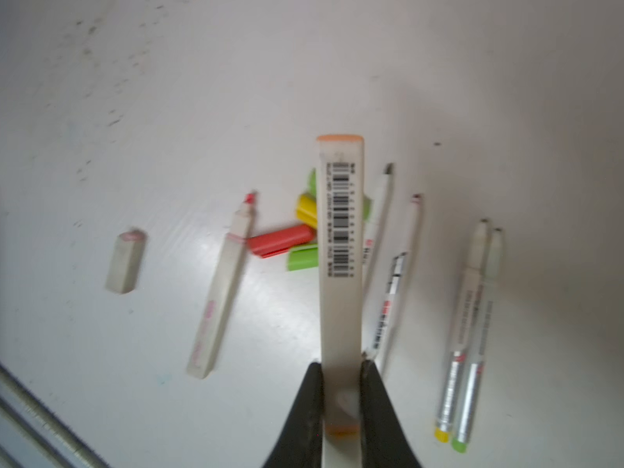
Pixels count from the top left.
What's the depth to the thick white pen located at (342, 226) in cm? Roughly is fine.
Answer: 8 cm
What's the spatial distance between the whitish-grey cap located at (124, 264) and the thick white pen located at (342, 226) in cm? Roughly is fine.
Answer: 18 cm
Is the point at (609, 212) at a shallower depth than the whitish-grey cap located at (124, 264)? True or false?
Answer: True
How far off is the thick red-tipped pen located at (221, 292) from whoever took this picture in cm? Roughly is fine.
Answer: 18 cm
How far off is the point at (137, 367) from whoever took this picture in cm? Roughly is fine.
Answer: 21 cm
